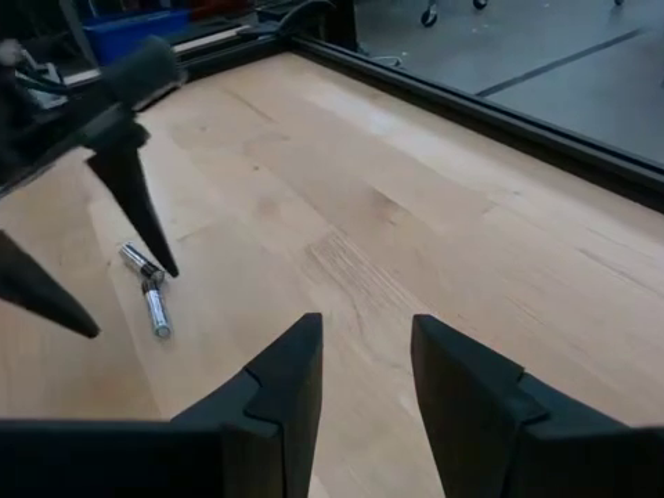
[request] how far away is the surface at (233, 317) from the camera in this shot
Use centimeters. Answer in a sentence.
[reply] The surface at (233, 317) is at a depth of 24.8 cm.
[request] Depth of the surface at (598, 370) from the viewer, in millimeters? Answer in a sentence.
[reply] Relative to the camera, the surface at (598, 370) sits at a depth of 198 mm.
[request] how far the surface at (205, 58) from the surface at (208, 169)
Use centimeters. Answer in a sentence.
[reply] The distance from the surface at (205, 58) to the surface at (208, 169) is 25.4 cm.
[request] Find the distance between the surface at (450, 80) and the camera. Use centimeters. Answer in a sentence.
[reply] Relative to the camera, the surface at (450, 80) sits at a depth of 250.4 cm.
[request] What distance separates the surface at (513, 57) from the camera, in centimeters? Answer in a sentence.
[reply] In this image, the depth of the surface at (513, 57) is roughly 266.2 cm.
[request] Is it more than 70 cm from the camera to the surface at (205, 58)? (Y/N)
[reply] N
